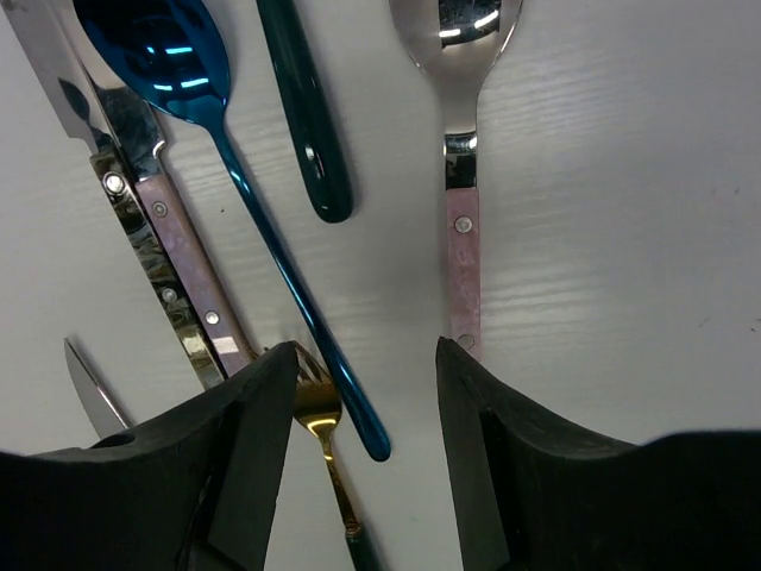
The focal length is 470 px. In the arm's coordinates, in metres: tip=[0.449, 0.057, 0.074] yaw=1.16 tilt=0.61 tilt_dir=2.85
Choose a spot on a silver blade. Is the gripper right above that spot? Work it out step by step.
Silver blade: at (51, 56)
Going straight down, the gripper lands at: (379, 307)
Offset right in the picture ≈ -0.116 m
Offset up in the picture ≈ 0.094 m
Picture right, in the arm's axes = (cos(yaw), sin(yaw)) = (cos(1.16), sin(1.16)) = (0.399, 0.917)
Picture up, in the arm's axes = (-sin(yaw), cos(yaw)) = (-0.917, 0.399)
Move = offset right × picture right + offset up × picture up = -0.116 × (0.399, 0.917) + 0.094 × (-0.917, 0.399) = (-0.132, -0.069) m
Target = tip + move = (0.449, 0.057) + (-0.132, -0.069) = (0.317, -0.012) m
Distance to move = √((-0.132)² + (-0.069)²) = 0.149 m
Lined up (within 0.02 m)? 0.149 ≥ 0.02, so no
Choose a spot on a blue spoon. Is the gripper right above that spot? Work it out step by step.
Blue spoon: at (162, 44)
Going straight down, the gripper lands at: (379, 307)
Offset right in the picture ≈ -0.070 m
Offset up in the picture ≈ 0.095 m
Picture right, in the arm's axes = (cos(yaw), sin(yaw)) = (cos(1.16), sin(1.16)) = (0.399, 0.917)
Picture up, in the arm's axes = (-sin(yaw), cos(yaw)) = (-0.917, 0.399)
Move = offset right × picture right + offset up × picture up = -0.070 × (0.399, 0.917) + 0.095 × (-0.917, 0.399) = (-0.115, -0.026) m
Target = tip + move = (0.449, 0.057) + (-0.115, -0.026) = (0.334, 0.031) m
Distance to move = √((-0.115)² + (-0.026)²) = 0.118 m
Lined up (within 0.02 m)? 0.118 ≥ 0.02, so no
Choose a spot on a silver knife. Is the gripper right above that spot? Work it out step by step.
Silver knife: at (99, 112)
Going straight down, the gripper lands at: (379, 307)
Offset right in the picture ≈ -0.102 m
Offset up in the picture ≈ 0.076 m
Picture right, in the arm's axes = (cos(yaw), sin(yaw)) = (cos(1.16), sin(1.16)) = (0.399, 0.917)
Picture up, in the arm's axes = (-sin(yaw), cos(yaw)) = (-0.917, 0.399)
Move = offset right × picture right + offset up × picture up = -0.102 × (0.399, 0.917) + 0.076 × (-0.917, 0.399) = (-0.110, -0.063) m
Target = tip + move = (0.449, 0.057) + (-0.110, -0.063) = (0.339, -0.006) m
Distance to move = √((-0.110)² + (-0.063)²) = 0.127 m
Lined up (within 0.02 m)? 0.127 ≥ 0.02, so no
